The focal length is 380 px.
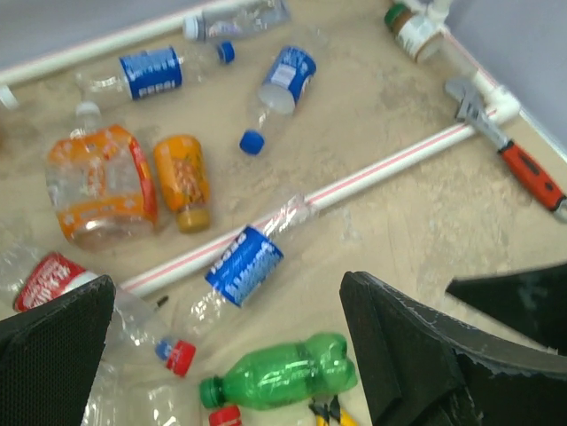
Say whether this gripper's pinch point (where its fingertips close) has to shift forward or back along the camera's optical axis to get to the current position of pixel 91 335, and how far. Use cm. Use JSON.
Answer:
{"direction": "back", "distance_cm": 3.0}

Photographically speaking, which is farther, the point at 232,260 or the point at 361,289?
the point at 232,260

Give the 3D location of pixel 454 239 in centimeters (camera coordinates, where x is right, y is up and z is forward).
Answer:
(22.4, -3.4, 52.0)

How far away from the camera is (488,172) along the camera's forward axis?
1.859ft

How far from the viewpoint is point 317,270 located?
0.482 meters

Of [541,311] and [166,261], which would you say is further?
[166,261]

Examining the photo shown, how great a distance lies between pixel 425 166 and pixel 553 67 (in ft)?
0.857

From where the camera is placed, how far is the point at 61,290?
36.0 cm

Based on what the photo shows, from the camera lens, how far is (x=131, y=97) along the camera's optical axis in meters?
0.531

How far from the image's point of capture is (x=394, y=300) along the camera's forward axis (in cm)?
11.3

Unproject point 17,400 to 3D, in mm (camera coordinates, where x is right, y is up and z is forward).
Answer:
(-58, -41, 77)

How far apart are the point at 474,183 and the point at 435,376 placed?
53.5cm

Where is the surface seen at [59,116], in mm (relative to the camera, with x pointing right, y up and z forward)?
(-323, 139, 525)

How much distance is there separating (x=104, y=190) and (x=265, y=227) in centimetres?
19.4

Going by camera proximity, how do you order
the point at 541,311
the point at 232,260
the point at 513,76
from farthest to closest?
the point at 513,76, the point at 232,260, the point at 541,311

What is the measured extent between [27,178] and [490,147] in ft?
2.148

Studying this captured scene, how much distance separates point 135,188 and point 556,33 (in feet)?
2.078

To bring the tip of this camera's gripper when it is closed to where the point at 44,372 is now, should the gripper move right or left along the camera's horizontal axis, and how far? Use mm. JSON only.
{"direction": "left", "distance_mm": 39}

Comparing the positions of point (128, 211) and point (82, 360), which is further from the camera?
point (128, 211)

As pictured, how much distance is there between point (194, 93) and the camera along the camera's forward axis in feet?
1.858

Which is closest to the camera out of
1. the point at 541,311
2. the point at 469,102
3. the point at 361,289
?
the point at 361,289

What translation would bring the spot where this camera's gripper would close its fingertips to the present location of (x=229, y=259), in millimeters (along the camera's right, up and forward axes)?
(-40, -25, 259)

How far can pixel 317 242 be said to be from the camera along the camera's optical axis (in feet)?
1.627

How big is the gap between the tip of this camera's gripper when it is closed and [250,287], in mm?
266

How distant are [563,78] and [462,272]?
0.351m

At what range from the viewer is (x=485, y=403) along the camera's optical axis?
6.7 centimetres

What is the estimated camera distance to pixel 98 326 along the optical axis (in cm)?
12.5
